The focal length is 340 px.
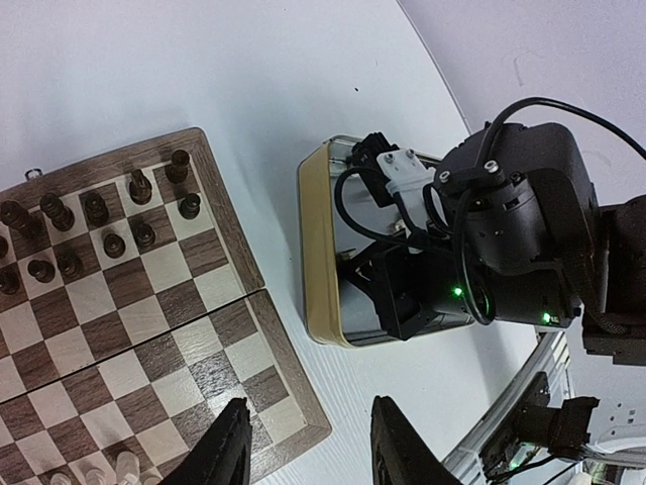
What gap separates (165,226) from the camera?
239 mm

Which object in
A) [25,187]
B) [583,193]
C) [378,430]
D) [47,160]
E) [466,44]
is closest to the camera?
[378,430]

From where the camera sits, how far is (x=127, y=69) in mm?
267

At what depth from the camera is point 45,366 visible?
17.7 cm

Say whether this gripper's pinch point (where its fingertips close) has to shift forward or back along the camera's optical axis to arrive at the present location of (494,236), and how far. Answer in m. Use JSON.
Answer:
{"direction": "forward", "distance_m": 0.045}

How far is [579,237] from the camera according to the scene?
11.9 centimetres

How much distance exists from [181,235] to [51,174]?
4.54 inches

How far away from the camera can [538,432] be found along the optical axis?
361 millimetres

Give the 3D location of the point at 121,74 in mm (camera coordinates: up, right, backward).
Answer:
(152, -180, -263)

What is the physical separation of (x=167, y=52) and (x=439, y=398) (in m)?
0.49

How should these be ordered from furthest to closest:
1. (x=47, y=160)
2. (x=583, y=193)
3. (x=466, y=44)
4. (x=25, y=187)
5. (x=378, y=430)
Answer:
1. (x=466, y=44)
2. (x=47, y=160)
3. (x=25, y=187)
4. (x=583, y=193)
5. (x=378, y=430)

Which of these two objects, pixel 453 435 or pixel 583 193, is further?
pixel 453 435

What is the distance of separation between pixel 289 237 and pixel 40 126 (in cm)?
25.1

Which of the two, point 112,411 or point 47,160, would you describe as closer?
point 112,411

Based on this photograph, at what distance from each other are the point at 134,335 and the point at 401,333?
189 mm

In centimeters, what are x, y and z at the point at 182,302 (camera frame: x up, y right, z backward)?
(-4.8, -9.6, -23.5)

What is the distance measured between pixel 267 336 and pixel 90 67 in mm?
294

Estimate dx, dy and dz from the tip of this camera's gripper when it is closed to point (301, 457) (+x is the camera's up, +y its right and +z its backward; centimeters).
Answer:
(-15.2, -1.1, -18.2)

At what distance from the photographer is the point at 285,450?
0.25m

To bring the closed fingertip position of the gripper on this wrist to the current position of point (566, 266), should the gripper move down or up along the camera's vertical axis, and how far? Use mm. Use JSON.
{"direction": "up", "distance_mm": 39}

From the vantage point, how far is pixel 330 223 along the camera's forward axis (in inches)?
10.60

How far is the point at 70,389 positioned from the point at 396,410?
0.23 m

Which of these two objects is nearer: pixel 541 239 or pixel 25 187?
pixel 541 239

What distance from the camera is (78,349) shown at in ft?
0.63

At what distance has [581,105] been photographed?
0.36 m

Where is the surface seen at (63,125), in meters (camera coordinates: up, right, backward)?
(0.095, -0.216, -0.231)

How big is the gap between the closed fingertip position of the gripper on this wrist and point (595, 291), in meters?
0.14
